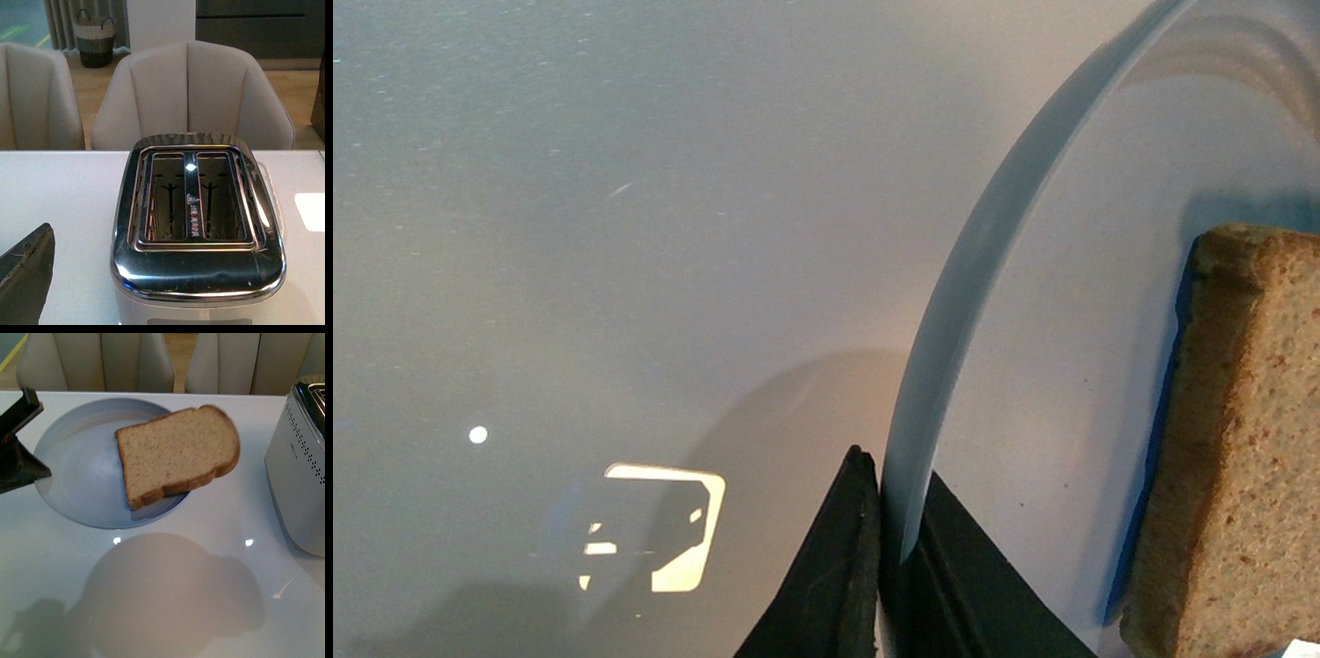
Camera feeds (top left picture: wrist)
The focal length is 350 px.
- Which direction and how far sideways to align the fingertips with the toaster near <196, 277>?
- Right: 1.3 centimeters
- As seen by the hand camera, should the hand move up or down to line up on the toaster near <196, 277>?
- Down
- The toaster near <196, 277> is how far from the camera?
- 26.9 centimeters
